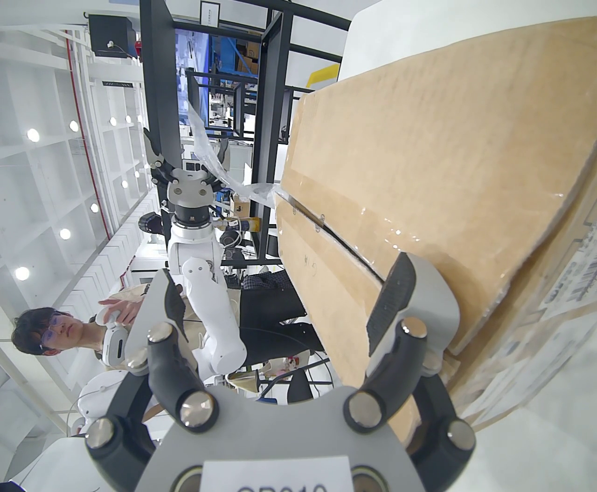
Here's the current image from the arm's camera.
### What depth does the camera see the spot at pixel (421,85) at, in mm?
109mm

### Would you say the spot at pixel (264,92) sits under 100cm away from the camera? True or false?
true

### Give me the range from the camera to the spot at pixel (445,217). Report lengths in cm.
9.6cm

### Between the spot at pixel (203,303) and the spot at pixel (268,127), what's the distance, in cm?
56.3cm

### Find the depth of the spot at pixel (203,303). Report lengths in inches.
18.6in

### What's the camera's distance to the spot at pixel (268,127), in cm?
71.2cm

